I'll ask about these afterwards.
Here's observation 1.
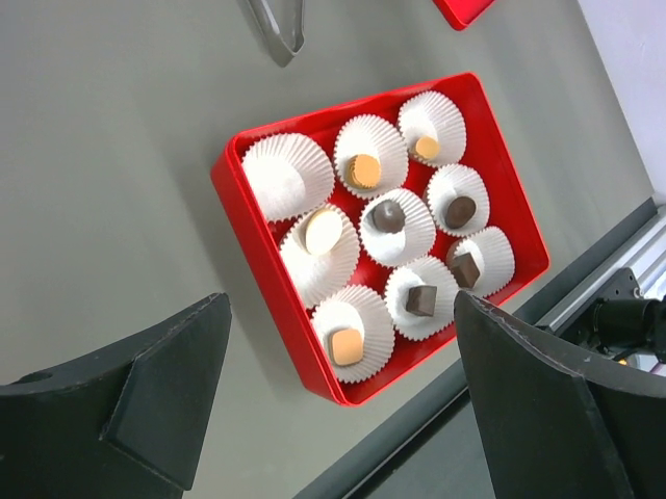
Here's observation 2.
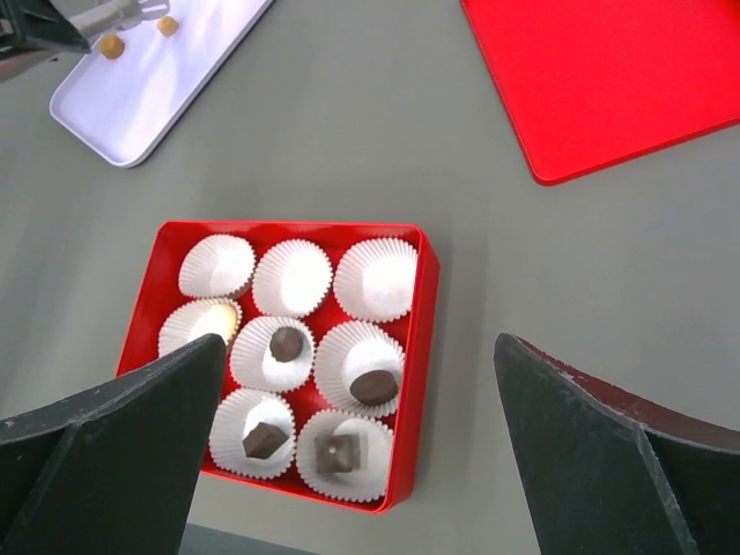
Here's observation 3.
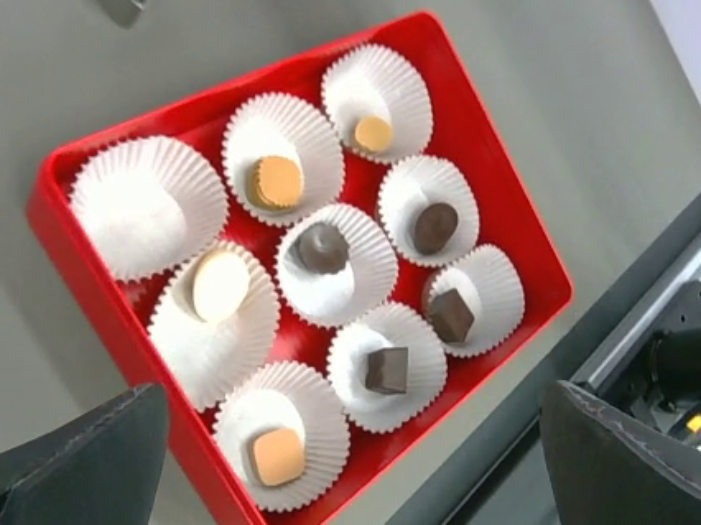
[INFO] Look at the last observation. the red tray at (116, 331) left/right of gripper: left
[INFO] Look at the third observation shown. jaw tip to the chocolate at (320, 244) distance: 0.220 m
